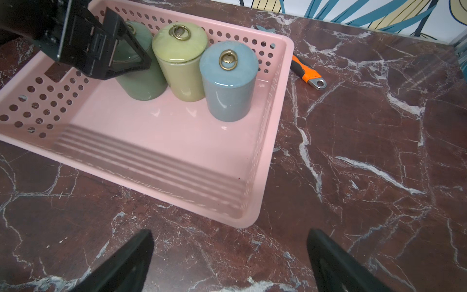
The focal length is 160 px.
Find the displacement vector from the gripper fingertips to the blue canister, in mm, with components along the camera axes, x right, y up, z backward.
(0, 143, -112)

